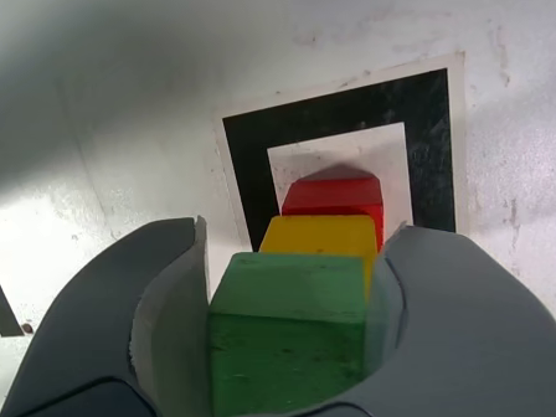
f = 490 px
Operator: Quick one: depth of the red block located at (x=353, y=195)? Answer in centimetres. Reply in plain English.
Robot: It's about 20 cm away.
